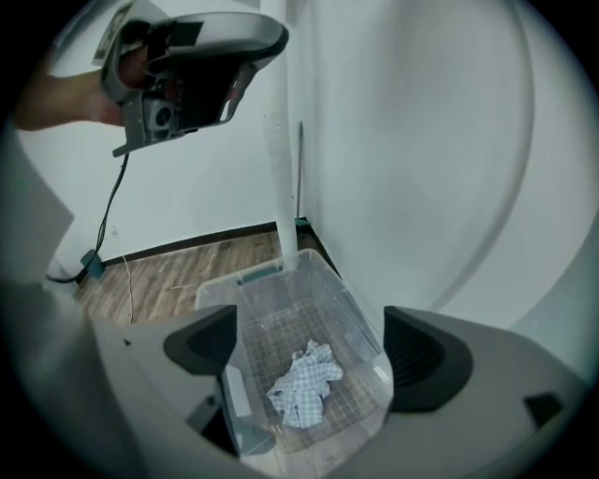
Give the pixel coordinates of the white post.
(273, 159)

